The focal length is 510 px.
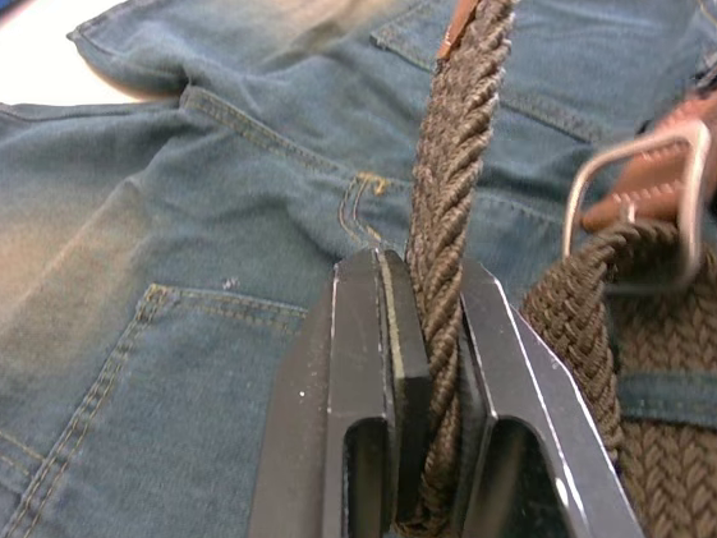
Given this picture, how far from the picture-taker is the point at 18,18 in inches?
17.45

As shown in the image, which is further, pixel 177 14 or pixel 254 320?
pixel 177 14

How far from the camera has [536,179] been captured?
0.699 feet

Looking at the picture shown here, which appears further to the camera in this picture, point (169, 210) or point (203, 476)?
point (169, 210)

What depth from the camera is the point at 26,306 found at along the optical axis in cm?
23.1

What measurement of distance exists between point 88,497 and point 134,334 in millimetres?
63

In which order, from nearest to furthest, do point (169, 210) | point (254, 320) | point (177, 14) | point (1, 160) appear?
point (254, 320), point (169, 210), point (1, 160), point (177, 14)

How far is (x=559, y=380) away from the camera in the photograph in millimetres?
62

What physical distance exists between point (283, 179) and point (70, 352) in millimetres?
118

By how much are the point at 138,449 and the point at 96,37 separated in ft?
1.07

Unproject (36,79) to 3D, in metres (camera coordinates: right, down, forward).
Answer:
(-0.238, -0.140, 0.368)

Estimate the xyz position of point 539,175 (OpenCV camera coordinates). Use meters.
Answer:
(0.078, -0.040, 0.214)

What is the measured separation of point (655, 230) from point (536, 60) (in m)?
0.19

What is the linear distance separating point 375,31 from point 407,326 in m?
0.29

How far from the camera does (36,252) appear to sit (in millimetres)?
252

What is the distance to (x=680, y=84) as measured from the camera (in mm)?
239

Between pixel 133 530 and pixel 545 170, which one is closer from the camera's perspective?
pixel 133 530

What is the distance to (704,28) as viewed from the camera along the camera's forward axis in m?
0.26

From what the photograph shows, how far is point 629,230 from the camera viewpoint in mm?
118

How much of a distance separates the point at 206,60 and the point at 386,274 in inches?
11.30

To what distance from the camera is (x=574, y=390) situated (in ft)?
0.20

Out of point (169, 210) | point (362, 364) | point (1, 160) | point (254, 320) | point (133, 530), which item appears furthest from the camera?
point (1, 160)

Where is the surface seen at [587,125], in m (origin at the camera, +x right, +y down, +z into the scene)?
(0.108, -0.068, 0.234)
